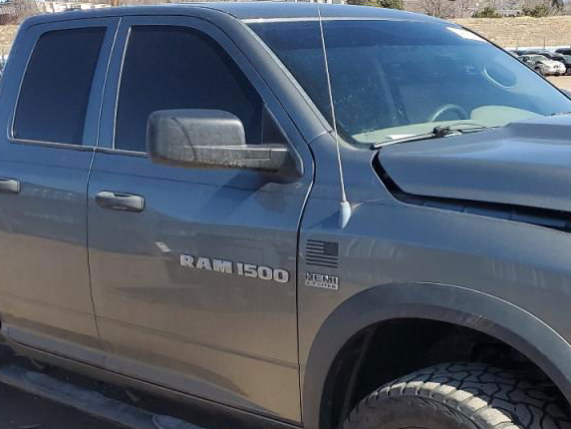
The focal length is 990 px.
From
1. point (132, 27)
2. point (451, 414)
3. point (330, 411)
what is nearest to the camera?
point (451, 414)

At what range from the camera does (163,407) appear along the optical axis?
459 cm

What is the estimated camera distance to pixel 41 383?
15.2ft

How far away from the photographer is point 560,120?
3.79m

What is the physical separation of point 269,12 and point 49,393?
2.00 meters

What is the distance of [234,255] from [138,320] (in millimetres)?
674

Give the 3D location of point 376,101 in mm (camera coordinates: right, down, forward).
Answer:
(340, -421, 3688)

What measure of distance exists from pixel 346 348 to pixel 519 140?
94cm

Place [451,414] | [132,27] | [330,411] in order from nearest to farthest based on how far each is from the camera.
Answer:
1. [451,414]
2. [330,411]
3. [132,27]

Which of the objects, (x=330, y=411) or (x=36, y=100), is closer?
(x=330, y=411)

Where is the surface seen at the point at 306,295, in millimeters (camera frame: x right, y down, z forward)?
(71, 274, 3319)

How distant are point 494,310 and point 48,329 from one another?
2.44m

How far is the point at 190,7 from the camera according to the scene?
13.3 ft

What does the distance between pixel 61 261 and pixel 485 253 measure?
2.11 m

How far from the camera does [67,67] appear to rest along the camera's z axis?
453 cm

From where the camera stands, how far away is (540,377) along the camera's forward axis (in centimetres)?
298

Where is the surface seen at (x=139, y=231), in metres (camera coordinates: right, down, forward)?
(-0.56, 0.07, 3.88)

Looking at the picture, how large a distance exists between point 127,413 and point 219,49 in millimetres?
1567

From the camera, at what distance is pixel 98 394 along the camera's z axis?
14.6 ft

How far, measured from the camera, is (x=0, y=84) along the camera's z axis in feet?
16.0

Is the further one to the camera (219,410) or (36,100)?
(36,100)

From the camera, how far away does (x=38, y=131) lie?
4578mm
